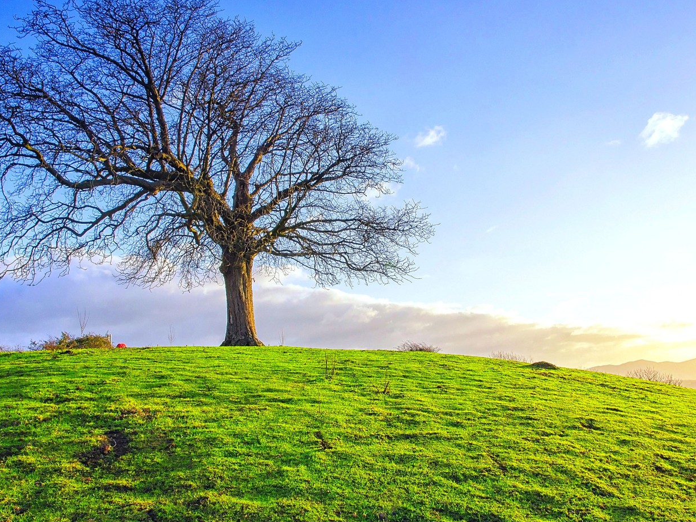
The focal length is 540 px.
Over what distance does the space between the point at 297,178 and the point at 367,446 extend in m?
14.2

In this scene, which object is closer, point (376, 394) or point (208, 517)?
point (208, 517)

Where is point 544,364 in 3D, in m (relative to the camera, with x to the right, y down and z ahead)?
(6.50, 3.43, 17.75)

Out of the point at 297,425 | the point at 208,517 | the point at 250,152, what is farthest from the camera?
the point at 250,152

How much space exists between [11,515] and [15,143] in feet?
46.3

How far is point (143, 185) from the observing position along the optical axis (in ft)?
61.4

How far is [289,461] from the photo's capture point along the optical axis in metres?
7.74

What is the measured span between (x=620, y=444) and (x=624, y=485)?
6.14 feet

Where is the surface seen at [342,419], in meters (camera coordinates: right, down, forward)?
(-0.11, 2.82, 9.58)

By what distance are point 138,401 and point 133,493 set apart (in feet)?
11.8

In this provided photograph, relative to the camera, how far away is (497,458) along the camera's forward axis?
26.9 ft

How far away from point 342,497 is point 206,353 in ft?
33.5

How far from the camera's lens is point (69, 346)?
18623mm

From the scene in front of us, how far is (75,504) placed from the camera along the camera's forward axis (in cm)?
665

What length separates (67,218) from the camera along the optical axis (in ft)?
58.4

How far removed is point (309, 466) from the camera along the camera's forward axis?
7.62 meters

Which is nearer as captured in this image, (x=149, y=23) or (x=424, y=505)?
(x=424, y=505)

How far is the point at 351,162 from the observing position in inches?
851

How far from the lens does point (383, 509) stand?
6548 millimetres

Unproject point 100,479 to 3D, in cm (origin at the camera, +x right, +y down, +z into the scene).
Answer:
(-332, 294, 725)

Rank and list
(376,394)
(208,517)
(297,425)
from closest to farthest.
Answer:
(208,517)
(297,425)
(376,394)

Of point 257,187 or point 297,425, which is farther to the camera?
point 257,187

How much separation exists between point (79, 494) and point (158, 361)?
7970 millimetres
